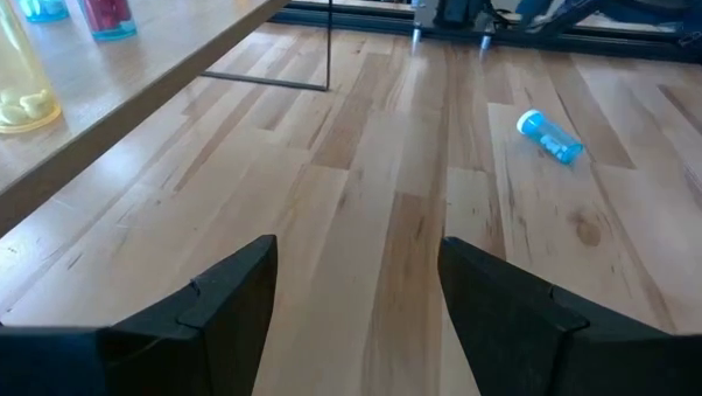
In the image from the wrist camera, what shift lines the gripper up on the translucent blue bottle at pixel (53,11) (centimetres)? Format: JSON Positive means left and up. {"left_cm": 17.0, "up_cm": 7.8}
In the image from the wrist camera, what shift lines the gripper up on the pale yellow bottle at pixel (0,70) (centimetres)? Format: JSON Use signs: + is left and up. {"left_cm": 11.6, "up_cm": 5.0}
